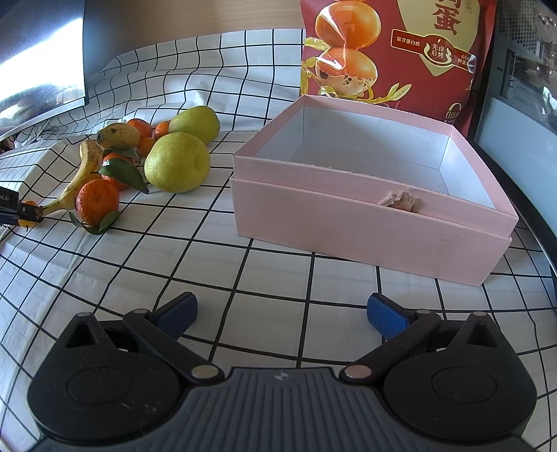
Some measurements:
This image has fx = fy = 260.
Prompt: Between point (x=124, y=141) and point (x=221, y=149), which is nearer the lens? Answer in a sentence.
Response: Point (x=124, y=141) is closer.

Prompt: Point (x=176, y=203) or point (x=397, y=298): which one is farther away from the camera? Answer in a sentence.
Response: Point (x=176, y=203) is deeper.

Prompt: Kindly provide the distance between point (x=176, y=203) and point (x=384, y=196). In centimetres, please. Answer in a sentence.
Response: I'd say 18.5 centimetres.

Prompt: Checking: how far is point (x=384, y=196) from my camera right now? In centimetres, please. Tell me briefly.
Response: Estimated at 13.7 centimetres.

